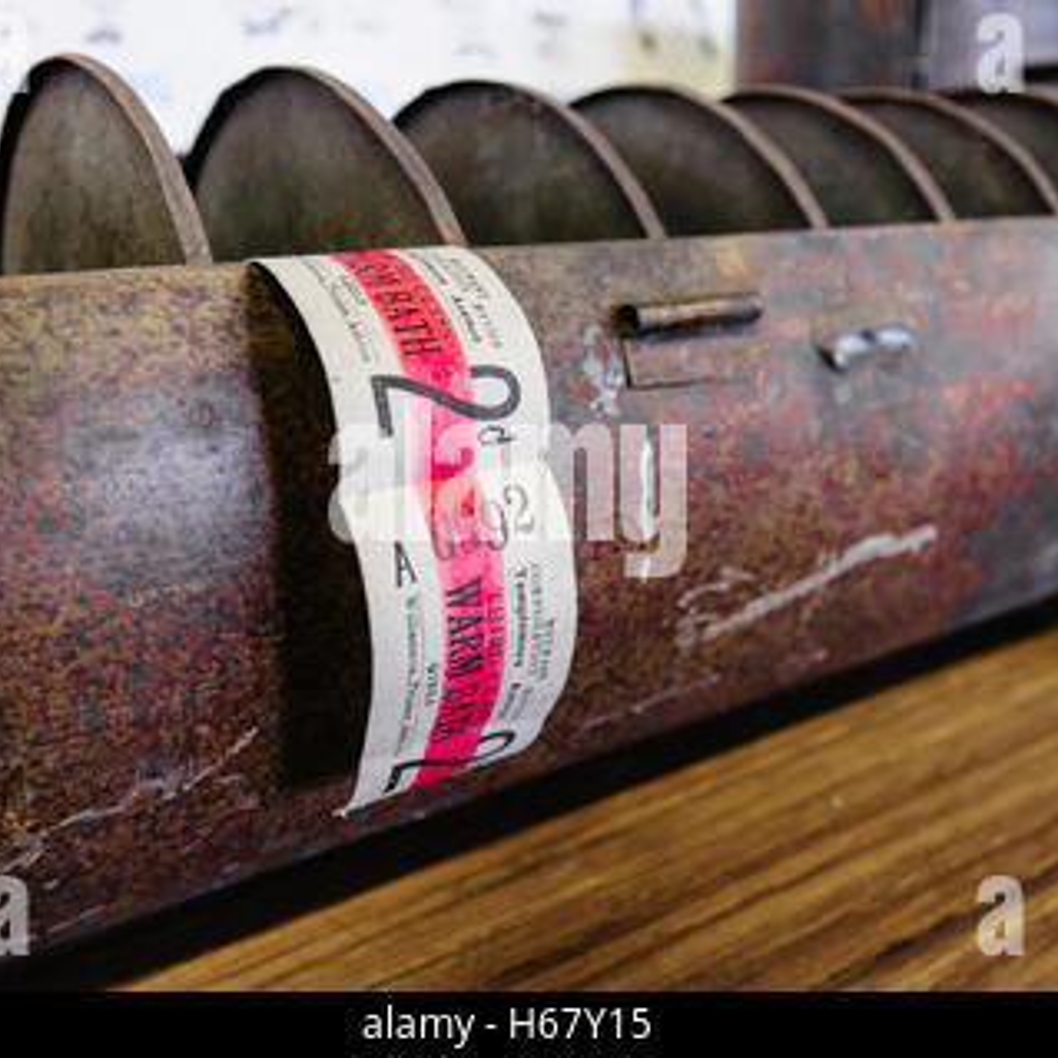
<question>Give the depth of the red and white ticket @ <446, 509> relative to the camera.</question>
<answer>0.149 m.</answer>
